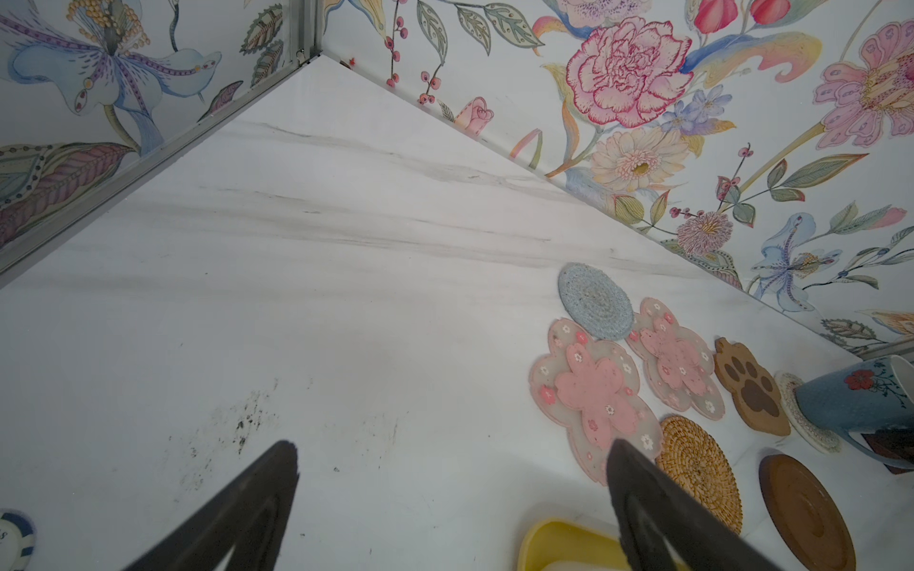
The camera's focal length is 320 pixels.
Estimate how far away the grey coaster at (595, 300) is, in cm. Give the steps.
Physical span: about 10.8 cm
Edge pixels: (561, 271), (628, 332)
Span in the image = sqrt((628 - 561)^2 + (332 - 271)^2) = 91 px
Depth = focal length * physical span / span in the image = 320 * 10.8 / 91 = 38.0 cm
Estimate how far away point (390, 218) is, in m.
0.359
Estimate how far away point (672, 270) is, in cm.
53.0
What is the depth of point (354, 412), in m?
0.247
